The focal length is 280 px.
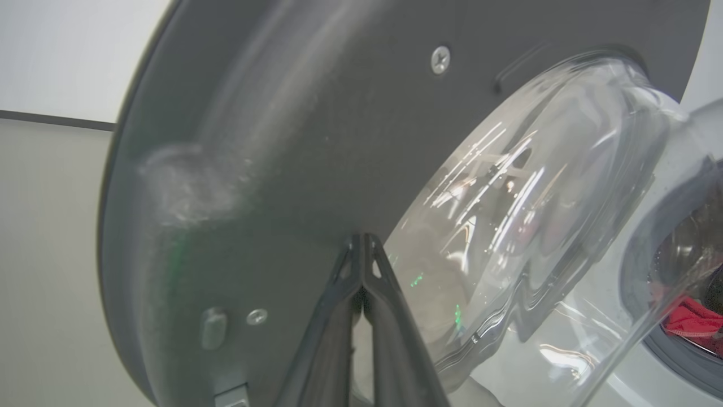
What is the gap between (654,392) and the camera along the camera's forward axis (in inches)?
15.22

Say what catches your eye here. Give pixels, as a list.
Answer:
- glass bowl [536, 198]
